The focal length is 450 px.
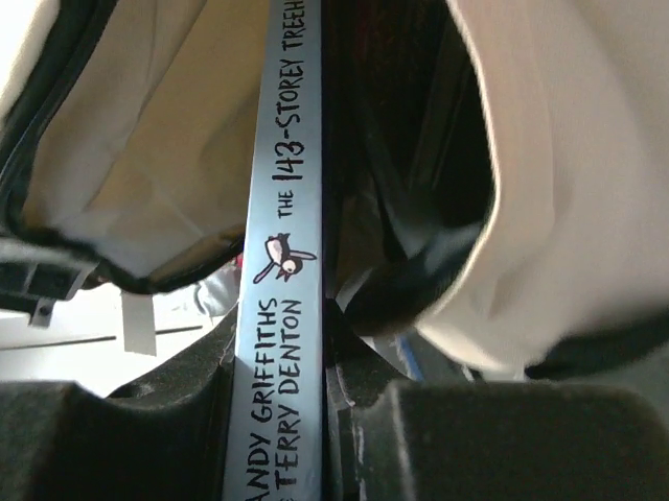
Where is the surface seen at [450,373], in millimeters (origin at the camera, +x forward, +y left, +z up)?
(281, -70, -75)

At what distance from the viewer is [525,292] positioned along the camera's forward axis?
12.7cm

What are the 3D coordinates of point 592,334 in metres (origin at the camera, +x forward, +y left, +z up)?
(0.139, -0.076, -0.025)

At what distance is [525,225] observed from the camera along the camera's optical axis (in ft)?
0.341

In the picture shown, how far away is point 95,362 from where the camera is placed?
10.318ft

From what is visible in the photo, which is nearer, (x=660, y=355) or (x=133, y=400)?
(x=133, y=400)

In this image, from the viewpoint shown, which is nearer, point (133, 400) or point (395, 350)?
point (133, 400)

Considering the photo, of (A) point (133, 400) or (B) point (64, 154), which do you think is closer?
(A) point (133, 400)

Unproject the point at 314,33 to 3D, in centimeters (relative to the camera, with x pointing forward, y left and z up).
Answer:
(14.0, 0.7, 6.7)

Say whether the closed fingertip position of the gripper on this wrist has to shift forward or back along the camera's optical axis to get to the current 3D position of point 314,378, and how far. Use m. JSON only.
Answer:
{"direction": "back", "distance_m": 0.058}

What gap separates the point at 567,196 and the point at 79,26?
0.412ft

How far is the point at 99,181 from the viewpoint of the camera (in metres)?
0.166

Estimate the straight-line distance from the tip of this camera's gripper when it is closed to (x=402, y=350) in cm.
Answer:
20.7

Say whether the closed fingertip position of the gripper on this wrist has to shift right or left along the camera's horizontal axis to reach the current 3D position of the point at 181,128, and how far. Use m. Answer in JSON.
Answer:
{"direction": "left", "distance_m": 0.045}

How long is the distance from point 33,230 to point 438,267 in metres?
0.158

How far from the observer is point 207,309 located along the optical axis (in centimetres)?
149.2

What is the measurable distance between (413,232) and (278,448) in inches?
3.06

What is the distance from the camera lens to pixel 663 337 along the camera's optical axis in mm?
134

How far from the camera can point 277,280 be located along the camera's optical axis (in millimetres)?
102

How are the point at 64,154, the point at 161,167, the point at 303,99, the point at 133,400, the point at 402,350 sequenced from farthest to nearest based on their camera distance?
the point at 402,350
the point at 161,167
the point at 64,154
the point at 303,99
the point at 133,400

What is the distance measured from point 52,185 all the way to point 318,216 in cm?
10.9

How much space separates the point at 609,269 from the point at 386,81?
0.093 meters

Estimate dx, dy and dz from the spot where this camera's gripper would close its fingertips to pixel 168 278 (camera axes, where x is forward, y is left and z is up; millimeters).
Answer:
(101, 79, 2)

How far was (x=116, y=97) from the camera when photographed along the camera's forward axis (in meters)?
0.141

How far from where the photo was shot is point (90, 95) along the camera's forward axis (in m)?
0.135

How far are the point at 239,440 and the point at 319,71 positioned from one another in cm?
10.1

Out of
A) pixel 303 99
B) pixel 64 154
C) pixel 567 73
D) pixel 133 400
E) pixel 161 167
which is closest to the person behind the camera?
pixel 133 400
